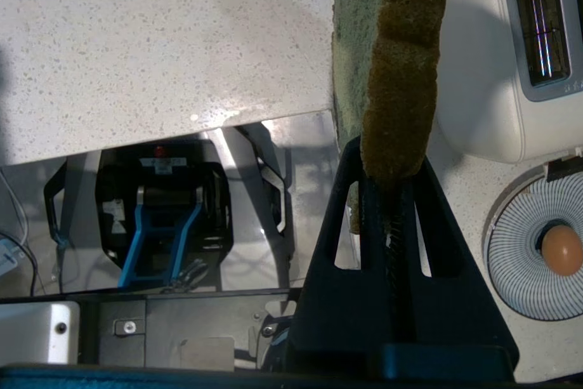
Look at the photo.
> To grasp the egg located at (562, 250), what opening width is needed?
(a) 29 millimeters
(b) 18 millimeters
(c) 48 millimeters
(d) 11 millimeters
c
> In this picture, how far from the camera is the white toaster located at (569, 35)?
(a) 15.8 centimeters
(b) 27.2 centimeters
b
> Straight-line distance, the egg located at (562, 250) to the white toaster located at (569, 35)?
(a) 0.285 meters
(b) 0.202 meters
a
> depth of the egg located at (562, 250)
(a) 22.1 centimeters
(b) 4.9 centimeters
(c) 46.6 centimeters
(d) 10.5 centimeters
c
